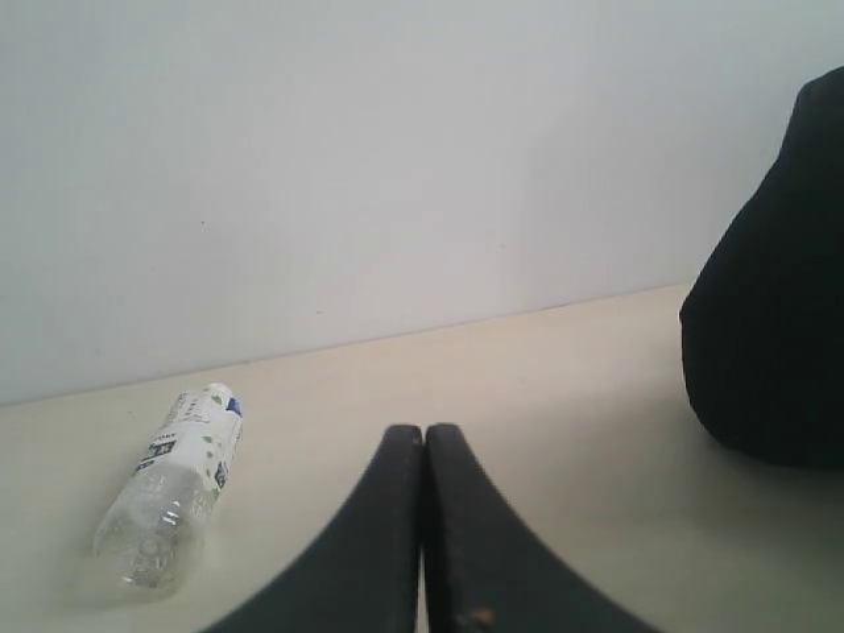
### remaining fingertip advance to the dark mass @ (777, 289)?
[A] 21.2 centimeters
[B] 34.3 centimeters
[A] 21.2 centimeters

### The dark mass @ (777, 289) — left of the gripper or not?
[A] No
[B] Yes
[A] No

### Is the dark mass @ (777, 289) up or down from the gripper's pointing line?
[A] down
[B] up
[A] down

